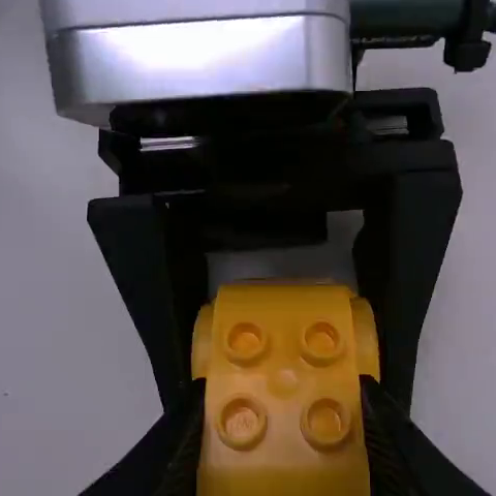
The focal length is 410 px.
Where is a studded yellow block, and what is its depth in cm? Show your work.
Pixel: (284, 350)
Edges: (207, 389), (359, 389)
Apparent span = 359 - 207 = 152 px
Physical span ~ 3.1 cm
Distance from the camera = focal length * physical span / apparent span = 410 * 3.1 / 152 = 8.4 cm
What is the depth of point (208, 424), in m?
0.078
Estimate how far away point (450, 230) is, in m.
0.108
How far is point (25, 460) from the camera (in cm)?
13.2
